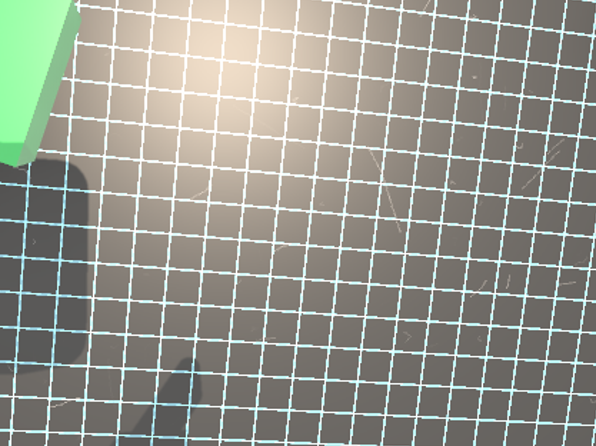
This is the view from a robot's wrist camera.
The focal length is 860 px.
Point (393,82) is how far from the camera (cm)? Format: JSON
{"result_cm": 25.4}

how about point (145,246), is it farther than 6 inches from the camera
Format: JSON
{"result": true}

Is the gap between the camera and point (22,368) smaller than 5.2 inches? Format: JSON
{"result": false}

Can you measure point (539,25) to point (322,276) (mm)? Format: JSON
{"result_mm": 99}

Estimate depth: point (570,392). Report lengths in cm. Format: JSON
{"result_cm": 27.6}

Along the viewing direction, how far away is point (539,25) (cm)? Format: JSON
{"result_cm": 26.0}

